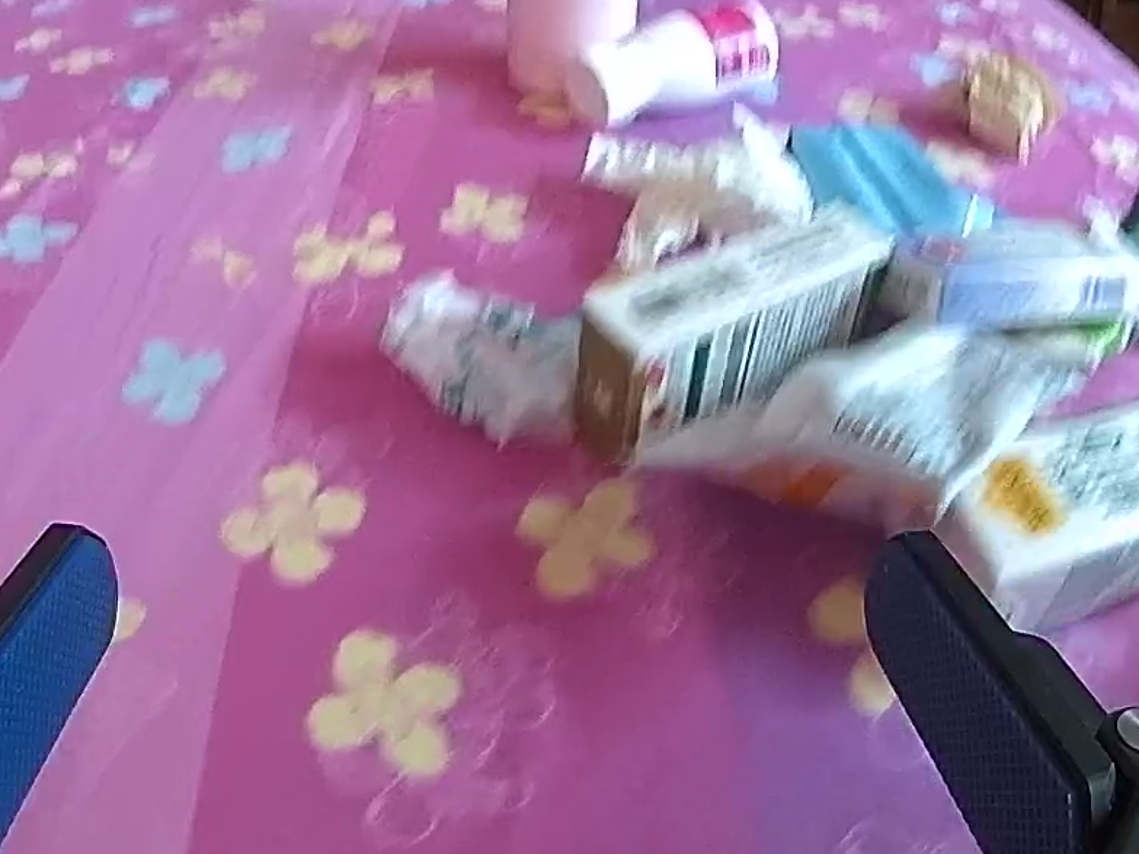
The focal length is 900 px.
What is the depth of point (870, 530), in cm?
23.7
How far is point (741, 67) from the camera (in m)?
0.433
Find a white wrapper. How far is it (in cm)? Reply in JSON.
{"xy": [490, 364], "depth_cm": 26.4}
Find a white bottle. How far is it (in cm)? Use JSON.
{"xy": [701, 56], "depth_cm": 42.3}
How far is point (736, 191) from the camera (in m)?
0.328
